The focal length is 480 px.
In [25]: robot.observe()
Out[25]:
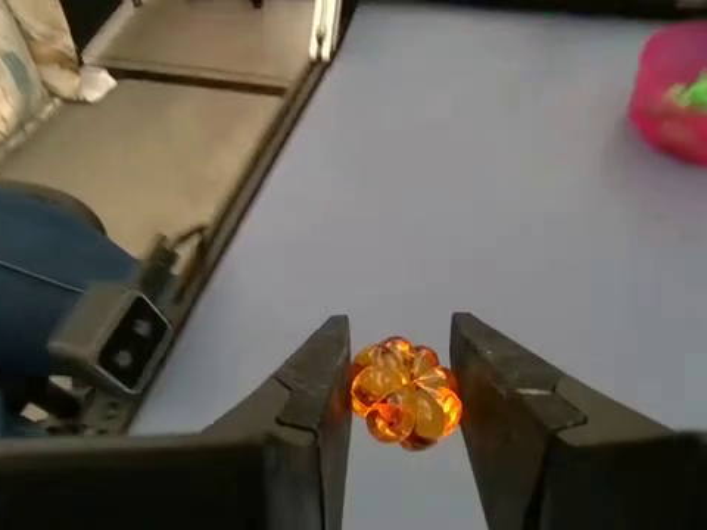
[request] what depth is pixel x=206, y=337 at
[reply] about 285 mm
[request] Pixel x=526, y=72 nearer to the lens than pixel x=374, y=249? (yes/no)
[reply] no
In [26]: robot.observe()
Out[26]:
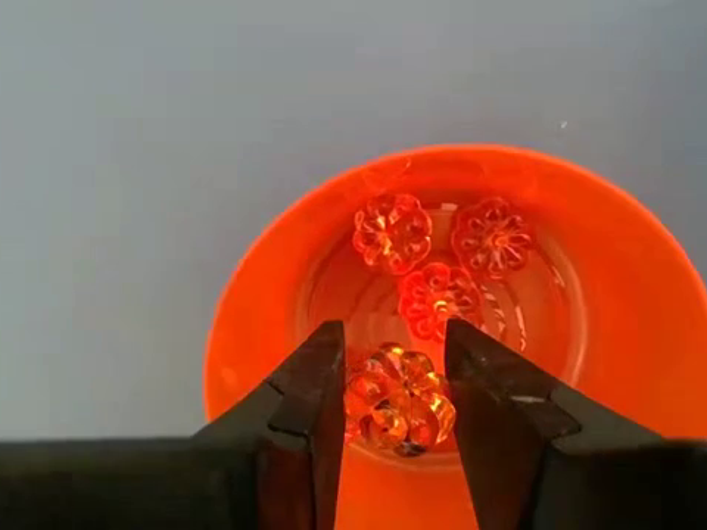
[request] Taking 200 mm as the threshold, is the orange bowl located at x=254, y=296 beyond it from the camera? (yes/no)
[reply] no
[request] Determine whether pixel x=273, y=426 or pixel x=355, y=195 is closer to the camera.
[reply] pixel x=273, y=426
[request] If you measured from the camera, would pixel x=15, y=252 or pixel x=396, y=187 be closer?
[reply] pixel x=396, y=187
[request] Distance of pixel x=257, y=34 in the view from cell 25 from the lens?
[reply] about 2046 mm
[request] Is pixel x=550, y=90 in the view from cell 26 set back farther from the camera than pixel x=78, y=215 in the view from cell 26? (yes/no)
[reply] no
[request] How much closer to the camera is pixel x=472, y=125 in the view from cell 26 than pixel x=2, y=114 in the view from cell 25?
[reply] 1589 mm
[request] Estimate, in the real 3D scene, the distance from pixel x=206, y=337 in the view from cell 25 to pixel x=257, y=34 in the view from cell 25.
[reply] about 2069 mm
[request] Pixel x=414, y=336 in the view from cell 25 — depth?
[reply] about 275 mm
